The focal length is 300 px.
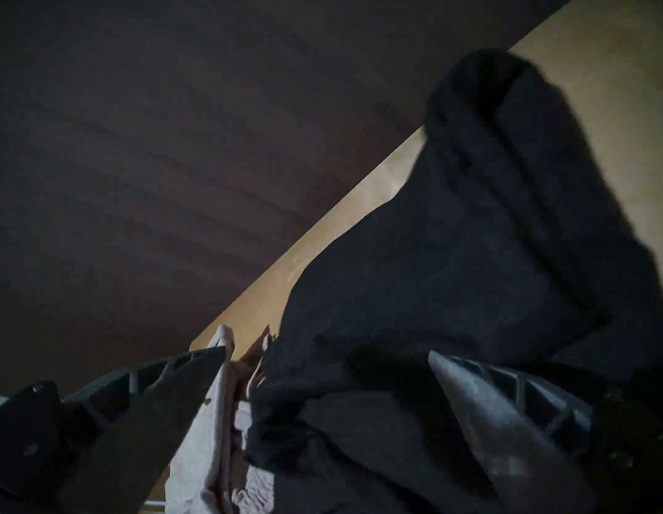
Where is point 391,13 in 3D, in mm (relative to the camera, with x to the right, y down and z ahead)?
(52, -212, 239)

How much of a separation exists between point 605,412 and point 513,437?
23 mm

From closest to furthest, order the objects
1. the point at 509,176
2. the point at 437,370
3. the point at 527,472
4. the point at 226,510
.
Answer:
the point at 527,472
the point at 437,370
the point at 509,176
the point at 226,510

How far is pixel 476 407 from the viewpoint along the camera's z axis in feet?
0.259

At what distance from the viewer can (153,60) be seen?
0.263 metres

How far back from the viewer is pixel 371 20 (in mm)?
245

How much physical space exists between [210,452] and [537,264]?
305mm

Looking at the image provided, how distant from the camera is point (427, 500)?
0.120 m

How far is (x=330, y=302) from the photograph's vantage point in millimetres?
205

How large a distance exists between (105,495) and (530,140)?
0.629 feet

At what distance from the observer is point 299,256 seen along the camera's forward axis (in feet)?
1.224

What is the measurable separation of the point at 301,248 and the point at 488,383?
1.033ft

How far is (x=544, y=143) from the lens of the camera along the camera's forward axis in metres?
0.125

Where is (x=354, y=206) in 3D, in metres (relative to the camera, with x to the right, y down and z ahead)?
(0.023, -0.052, 0.311)

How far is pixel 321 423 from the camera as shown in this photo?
180 millimetres

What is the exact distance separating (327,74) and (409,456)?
1.045ft

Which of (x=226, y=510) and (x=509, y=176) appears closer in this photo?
(x=509, y=176)

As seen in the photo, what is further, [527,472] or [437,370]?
[437,370]

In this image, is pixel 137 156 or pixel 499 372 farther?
pixel 137 156

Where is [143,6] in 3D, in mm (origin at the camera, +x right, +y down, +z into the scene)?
(-167, -226, 219)

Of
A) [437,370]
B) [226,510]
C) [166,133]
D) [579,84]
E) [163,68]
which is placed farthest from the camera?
[166,133]

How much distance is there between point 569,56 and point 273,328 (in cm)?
38.5

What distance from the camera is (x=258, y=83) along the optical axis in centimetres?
29.2
